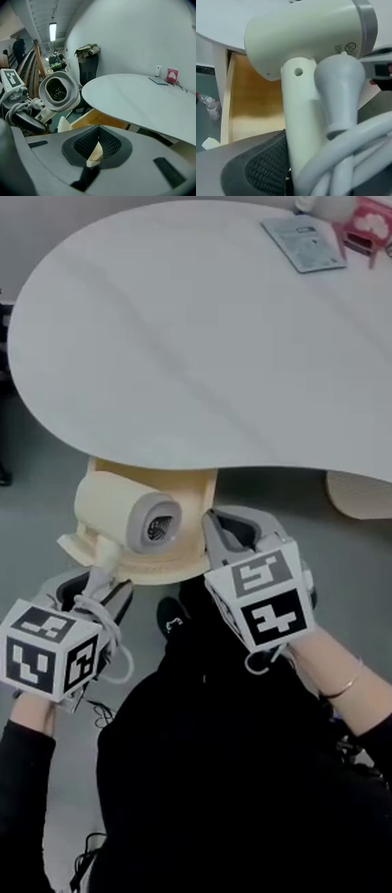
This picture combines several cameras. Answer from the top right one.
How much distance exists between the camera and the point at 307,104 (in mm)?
99

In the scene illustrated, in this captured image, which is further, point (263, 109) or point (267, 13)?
point (263, 109)

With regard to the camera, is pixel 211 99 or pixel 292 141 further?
pixel 211 99

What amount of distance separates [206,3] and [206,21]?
0.12m

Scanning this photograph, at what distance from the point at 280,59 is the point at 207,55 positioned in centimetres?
97.4

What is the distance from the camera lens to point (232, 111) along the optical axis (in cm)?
33.0

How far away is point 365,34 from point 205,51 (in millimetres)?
1021

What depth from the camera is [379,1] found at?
57.7 cm

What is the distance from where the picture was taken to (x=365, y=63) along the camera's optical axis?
14.9 cm

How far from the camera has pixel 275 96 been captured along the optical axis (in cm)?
41.9

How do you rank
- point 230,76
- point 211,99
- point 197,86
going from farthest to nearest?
point 197,86
point 211,99
point 230,76

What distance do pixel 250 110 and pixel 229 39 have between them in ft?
0.75

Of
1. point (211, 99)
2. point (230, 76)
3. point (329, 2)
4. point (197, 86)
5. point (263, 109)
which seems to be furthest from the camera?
point (197, 86)

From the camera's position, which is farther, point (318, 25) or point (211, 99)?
point (211, 99)

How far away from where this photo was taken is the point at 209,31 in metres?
0.18

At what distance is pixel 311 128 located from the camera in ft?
0.31

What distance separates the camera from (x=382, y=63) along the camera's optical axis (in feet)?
0.43

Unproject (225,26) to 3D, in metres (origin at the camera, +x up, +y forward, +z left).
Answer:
(0.133, 0.200, 0.141)

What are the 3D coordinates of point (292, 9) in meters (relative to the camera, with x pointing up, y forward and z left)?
(0.087, 0.099, 0.004)

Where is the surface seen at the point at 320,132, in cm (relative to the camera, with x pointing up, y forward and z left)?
(-2.8, 9.4, -2.0)

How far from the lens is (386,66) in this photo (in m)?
0.13

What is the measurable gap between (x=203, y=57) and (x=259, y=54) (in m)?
0.99

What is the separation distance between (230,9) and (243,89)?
24.6 cm
